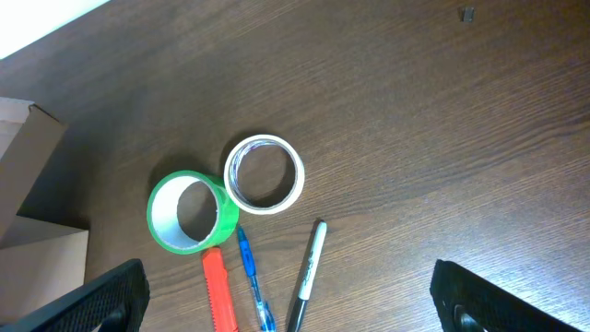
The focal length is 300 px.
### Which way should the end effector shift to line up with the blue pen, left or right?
left

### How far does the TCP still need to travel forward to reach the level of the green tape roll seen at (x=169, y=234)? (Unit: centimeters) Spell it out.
twenty centimetres

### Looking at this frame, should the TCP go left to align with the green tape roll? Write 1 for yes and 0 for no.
1

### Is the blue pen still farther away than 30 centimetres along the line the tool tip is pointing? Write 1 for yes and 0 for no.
0

